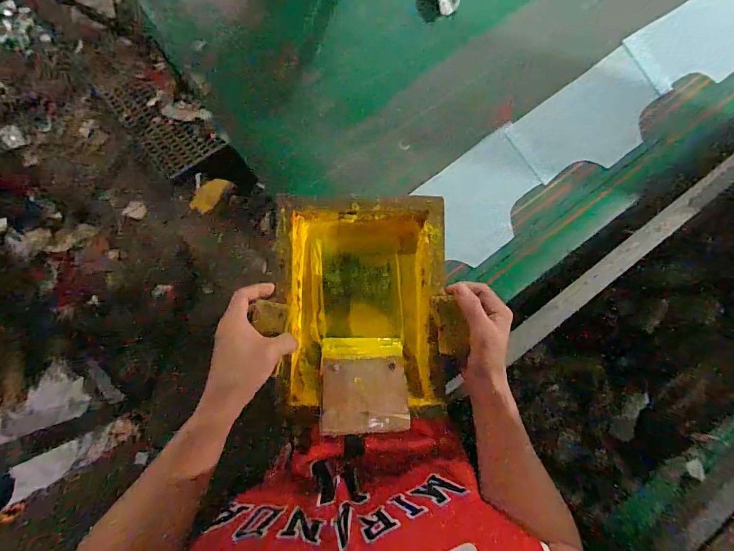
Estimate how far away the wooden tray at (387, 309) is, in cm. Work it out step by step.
Opposite edges: (315, 199), (315, 412)
True span ≈ 26.4 cm
Apparent span = 412 - 199 = 213 px
Focal length ≈ 390 px
Distance from the camera = focal length · true span / apparent span = 390 · 26.4 / 213 = 48.3 cm
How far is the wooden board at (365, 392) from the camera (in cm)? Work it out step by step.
Opposite edges: (364, 337), (364, 433)
True span ≈ 11.5 cm
Apparent span = 433 - 337 = 96 px
Distance from the camera = focal length · true span / apparent span = 390 · 11.5 / 96 = 46.7 cm
